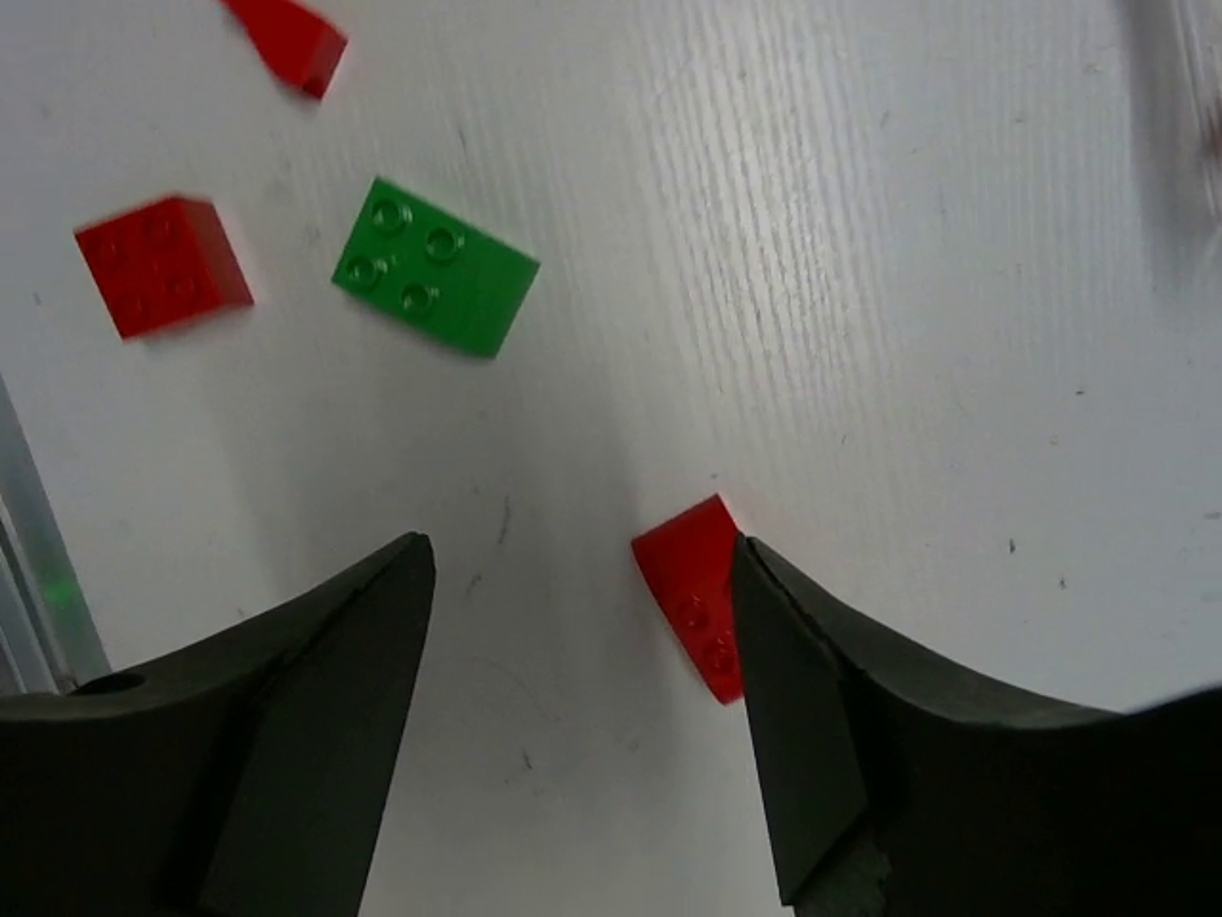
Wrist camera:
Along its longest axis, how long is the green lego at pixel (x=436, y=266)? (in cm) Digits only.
4.9

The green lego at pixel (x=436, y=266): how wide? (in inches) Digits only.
1.3

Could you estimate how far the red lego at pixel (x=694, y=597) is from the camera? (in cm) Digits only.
22.2

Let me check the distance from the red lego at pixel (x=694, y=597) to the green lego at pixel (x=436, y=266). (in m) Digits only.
0.119

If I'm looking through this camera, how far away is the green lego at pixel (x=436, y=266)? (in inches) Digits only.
7.9

